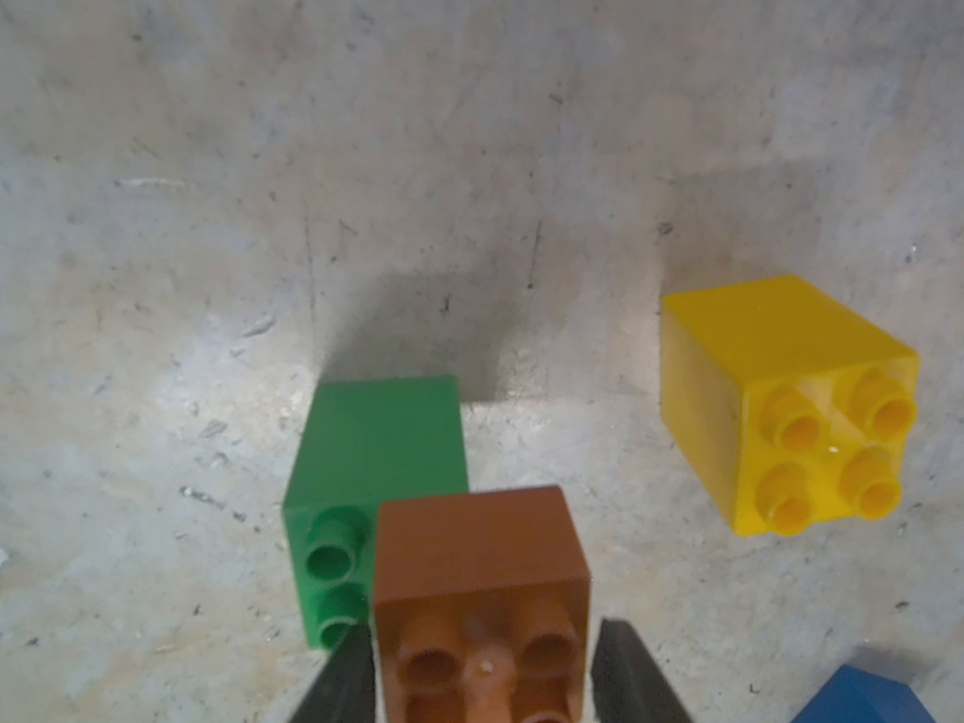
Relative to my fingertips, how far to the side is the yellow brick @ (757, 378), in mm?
44 mm right.
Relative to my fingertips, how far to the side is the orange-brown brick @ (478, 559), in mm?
3 mm left.
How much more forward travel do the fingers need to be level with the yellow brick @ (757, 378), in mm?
23 mm.
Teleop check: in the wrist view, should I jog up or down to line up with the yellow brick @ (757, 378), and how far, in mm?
31 mm up.
